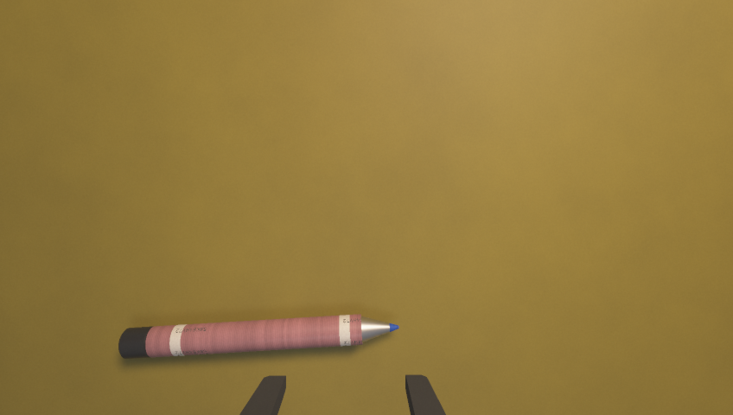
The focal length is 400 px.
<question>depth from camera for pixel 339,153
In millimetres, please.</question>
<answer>The camera is 196 mm from pixel 339,153.</answer>
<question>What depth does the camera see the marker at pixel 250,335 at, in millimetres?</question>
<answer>I'd estimate 187 mm.</answer>
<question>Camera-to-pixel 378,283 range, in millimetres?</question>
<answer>Pixel 378,283 sits about 200 mm away.</answer>
